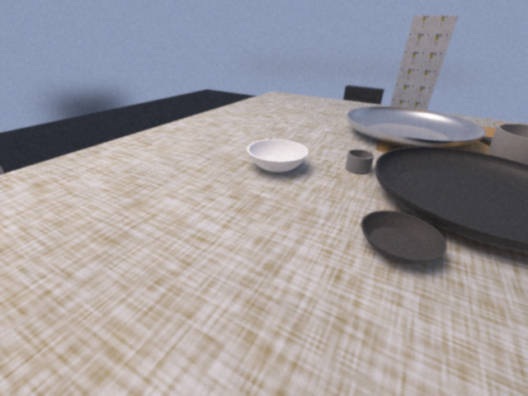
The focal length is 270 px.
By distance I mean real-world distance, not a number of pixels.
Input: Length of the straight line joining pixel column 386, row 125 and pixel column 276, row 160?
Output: 34.0 cm.
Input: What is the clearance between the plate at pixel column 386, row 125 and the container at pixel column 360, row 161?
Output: 8.2 cm.
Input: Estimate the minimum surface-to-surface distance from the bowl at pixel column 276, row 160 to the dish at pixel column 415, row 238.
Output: 13.1 cm.
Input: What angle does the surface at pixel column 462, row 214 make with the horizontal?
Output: 0 deg.
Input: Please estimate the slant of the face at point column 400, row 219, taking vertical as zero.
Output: 35 deg.
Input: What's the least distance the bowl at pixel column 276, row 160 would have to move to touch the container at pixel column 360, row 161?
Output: 6.1 cm.
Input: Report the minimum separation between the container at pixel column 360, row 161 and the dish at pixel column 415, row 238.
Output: 12.2 cm.
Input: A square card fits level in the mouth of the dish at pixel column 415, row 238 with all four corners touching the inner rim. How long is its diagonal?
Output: 7.3 cm.
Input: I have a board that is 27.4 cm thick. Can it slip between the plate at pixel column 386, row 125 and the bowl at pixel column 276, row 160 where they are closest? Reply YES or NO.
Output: NO.
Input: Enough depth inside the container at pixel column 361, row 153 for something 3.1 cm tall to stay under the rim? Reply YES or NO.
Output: NO.
